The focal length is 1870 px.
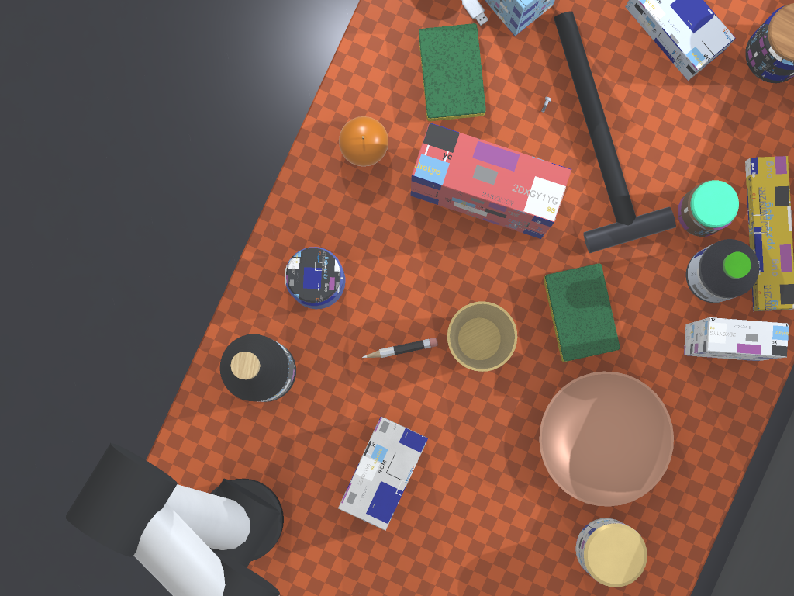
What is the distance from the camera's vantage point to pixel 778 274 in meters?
2.27

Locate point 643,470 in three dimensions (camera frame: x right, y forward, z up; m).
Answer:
(0.300, 2.278, -0.210)

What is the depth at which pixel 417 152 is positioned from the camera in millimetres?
2314

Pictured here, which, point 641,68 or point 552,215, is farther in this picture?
point 641,68

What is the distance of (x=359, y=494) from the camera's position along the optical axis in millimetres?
2208

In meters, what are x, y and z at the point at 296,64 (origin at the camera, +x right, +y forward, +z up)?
(-0.173, 3.227, 0.403)

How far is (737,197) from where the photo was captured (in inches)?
86.73

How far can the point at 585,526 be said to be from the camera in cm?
227.6

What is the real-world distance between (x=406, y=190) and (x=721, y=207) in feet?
1.27

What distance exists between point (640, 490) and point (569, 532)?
0.10 metres

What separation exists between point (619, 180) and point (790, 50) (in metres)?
0.26

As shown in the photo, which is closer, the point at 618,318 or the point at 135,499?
the point at 135,499

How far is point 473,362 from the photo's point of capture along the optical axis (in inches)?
89.22

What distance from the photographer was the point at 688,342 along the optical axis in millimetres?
2263

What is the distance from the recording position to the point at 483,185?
2105mm

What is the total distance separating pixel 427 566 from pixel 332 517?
131 millimetres

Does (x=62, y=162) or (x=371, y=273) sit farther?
(x=62, y=162)
